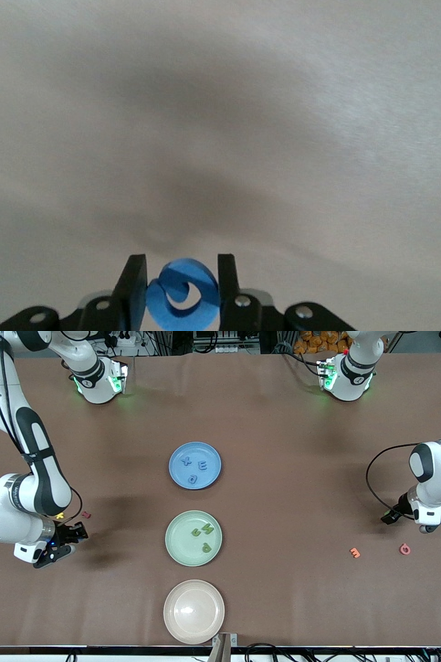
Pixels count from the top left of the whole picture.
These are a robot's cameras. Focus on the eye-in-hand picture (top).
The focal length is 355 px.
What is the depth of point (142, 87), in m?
0.194
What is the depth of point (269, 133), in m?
0.186
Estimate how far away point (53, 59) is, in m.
0.201
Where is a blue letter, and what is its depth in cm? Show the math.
Position in the image: (182, 295)
Endpoints: (158, 324), (211, 271)
Size in the image = sqrt((211 - 158)^2 + (324 - 271)^2) = 75 px
True size: about 3.1 cm
Depth = focal length * true size / size in the image = 355 * 3.1 / 75 = 14.7 cm
